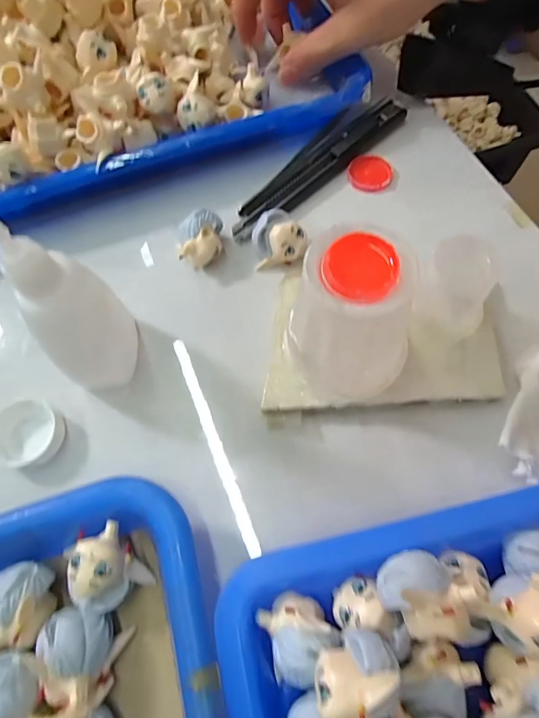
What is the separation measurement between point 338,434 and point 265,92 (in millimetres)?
210

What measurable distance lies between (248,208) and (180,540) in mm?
176

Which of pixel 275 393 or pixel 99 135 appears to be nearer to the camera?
pixel 275 393

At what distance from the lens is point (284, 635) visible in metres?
0.146

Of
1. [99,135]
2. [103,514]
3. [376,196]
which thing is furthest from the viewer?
[376,196]

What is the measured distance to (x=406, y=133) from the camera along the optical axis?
267mm

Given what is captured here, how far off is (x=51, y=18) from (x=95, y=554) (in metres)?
0.280

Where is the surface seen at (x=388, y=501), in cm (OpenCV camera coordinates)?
(5.0, 5.9, 17.9)

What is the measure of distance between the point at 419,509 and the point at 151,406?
12.8 cm

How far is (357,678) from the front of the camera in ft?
0.403

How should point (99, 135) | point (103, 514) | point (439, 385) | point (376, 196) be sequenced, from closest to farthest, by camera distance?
point (103, 514) < point (439, 385) < point (99, 135) < point (376, 196)

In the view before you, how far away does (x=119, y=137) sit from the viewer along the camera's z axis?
0.761ft

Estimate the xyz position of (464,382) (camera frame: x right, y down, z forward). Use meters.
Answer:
(0.088, 0.011, 0.193)

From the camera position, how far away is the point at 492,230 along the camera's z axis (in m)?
0.234

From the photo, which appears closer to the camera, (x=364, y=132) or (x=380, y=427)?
(x=380, y=427)

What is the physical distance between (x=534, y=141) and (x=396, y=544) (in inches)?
23.39

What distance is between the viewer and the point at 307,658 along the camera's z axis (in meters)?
0.138

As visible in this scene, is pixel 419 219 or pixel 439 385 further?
pixel 419 219

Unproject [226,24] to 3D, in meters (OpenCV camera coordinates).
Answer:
(-0.030, -0.234, 0.300)

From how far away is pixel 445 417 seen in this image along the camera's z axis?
0.195 meters

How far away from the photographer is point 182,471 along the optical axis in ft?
0.634

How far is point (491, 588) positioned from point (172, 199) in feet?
0.791

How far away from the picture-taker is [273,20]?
271mm
